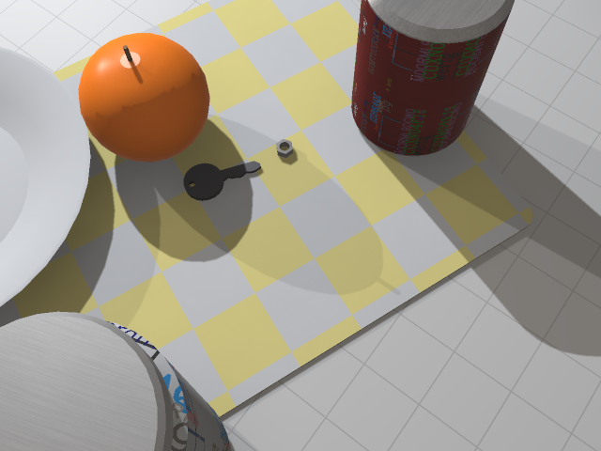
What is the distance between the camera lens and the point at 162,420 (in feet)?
0.60

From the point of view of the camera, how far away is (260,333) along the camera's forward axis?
34.1 centimetres

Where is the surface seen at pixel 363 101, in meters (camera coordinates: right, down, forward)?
(0.037, -0.072, 0.362)

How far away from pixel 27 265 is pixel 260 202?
13.4 cm

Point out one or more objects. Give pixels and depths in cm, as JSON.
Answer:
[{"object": "key", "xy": [213, 178], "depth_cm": 37.8}]

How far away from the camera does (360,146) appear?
39.0cm

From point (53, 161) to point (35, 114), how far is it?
37mm

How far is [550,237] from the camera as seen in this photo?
36.5cm

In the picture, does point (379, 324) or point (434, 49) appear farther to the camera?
point (379, 324)

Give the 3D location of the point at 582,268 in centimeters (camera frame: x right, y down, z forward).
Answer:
(16.1, 2.4, 35.6)

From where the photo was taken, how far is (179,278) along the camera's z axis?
1.165 ft

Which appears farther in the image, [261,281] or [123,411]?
[261,281]

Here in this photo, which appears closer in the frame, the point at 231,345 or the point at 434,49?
the point at 434,49

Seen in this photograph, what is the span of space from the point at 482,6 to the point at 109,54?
0.639 ft

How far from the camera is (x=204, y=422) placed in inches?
9.34

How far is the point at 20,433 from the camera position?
0.18 m

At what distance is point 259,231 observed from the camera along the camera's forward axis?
1.203 ft

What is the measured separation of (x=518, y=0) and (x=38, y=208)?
0.35 metres
